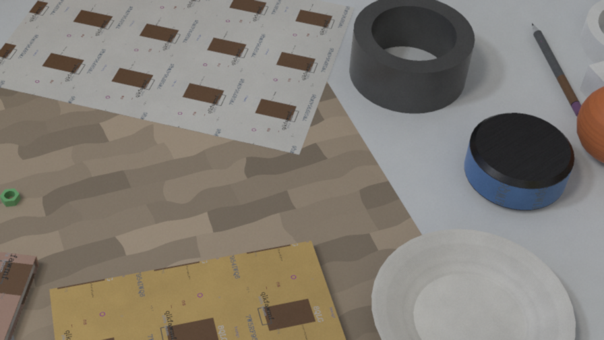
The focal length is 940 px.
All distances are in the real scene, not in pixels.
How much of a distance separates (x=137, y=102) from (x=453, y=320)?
13.27 inches

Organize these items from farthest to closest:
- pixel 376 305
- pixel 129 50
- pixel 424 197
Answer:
pixel 129 50
pixel 424 197
pixel 376 305

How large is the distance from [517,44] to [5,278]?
0.517m

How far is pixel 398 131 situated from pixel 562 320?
22.6 centimetres

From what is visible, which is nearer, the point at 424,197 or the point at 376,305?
the point at 376,305

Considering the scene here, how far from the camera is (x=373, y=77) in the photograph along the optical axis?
32.23 inches

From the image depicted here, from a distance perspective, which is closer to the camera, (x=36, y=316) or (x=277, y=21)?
(x=36, y=316)

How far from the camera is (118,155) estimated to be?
78.0 centimetres

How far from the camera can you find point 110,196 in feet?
2.457

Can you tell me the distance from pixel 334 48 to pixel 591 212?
0.282m

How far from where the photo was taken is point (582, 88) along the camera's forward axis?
85.8 cm

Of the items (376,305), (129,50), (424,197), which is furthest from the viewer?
(129,50)

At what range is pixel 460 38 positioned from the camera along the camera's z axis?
829 mm

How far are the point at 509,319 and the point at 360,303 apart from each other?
10.9cm

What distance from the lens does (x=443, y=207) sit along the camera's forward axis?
29.84 inches

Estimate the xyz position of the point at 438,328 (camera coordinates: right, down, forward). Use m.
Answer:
(0.098, 0.114, 0.674)

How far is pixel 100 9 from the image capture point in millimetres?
908

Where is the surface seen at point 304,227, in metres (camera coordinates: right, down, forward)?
(0.002, 0.045, 0.737)

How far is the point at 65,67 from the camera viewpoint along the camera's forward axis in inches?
33.47

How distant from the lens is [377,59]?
2.641 ft

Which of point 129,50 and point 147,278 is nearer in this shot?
point 147,278

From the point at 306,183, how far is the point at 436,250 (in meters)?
0.125

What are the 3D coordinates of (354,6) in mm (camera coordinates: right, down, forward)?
(52, -162, 931)
